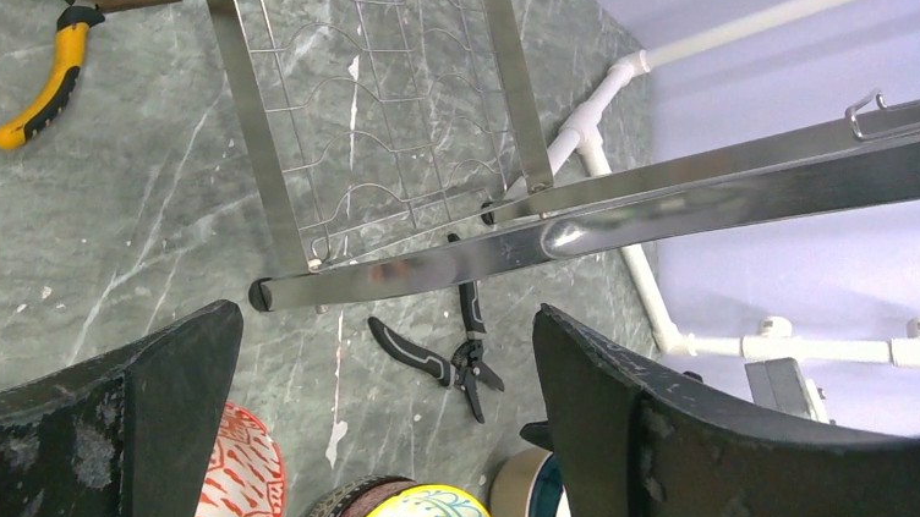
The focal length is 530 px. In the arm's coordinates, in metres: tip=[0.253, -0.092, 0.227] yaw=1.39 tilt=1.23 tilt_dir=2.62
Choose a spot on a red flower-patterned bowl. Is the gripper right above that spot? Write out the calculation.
Red flower-patterned bowl: at (240, 512)
Where the gripper would land: (137, 335)
Error right in the image: about 0.039 m
Error up in the image: about -0.089 m
Image right, in the arm's axes = (cos(yaw), sin(yaw)) = (cos(1.39), sin(1.39)) = (0.180, 0.984)
Image up, in the arm's axes = (-sin(yaw), cos(yaw)) = (-0.984, 0.180)
Move = error right * image right + error up * image up = 0.039 * (0.180, 0.984) + (-0.089) * (-0.984, 0.180) = (0.095, 0.022) m
Target = tip + move = (0.253, -0.092) + (0.095, 0.022) = (0.348, -0.070) m
Length of the move = sqrt(0.095^2 + 0.022^2) = 0.098 m
Lined up (within 0.02 m)? 0.098 >= 0.02, so no
